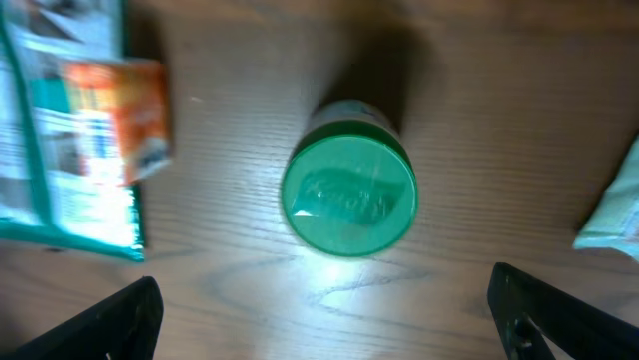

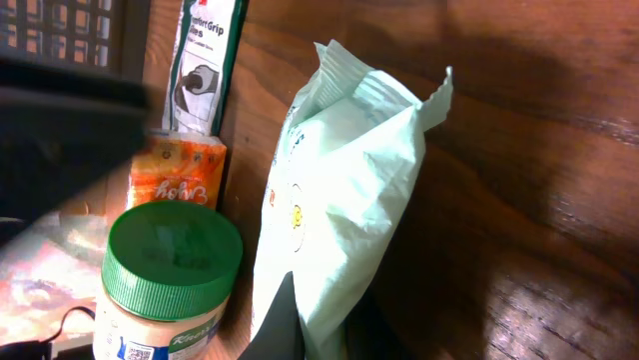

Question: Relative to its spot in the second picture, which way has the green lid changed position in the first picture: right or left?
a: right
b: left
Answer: a: right

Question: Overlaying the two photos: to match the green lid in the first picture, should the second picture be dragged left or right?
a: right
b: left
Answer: a: right

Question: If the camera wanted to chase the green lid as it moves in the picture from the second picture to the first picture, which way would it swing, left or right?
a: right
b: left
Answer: a: right

